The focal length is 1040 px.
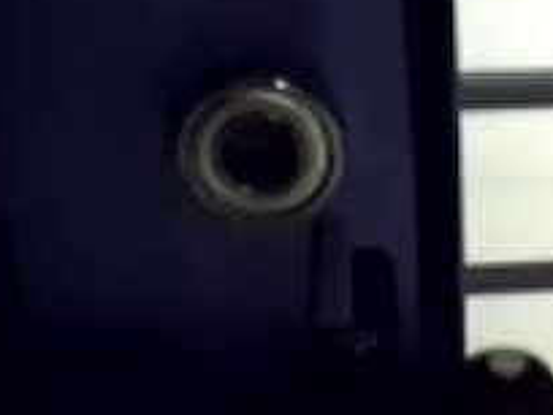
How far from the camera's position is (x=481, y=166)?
8.97 inches

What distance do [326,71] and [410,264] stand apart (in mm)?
51

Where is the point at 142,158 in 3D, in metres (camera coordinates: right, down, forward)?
(-0.029, -0.010, 0.223)

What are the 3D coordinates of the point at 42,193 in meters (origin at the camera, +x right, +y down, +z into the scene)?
(-0.053, -0.003, 0.230)

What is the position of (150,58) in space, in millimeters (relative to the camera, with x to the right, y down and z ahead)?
(-26, -30, 211)

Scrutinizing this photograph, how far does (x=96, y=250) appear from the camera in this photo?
238mm

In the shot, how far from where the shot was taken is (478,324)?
25.1 cm

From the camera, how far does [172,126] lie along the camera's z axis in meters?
0.219

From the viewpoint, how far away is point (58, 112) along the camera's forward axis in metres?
0.219

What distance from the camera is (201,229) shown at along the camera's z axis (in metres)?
0.231

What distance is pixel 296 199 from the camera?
21.6 cm

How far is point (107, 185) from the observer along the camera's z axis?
22.8 cm

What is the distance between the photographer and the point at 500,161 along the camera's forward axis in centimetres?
22.7

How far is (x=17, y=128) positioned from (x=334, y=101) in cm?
6.9
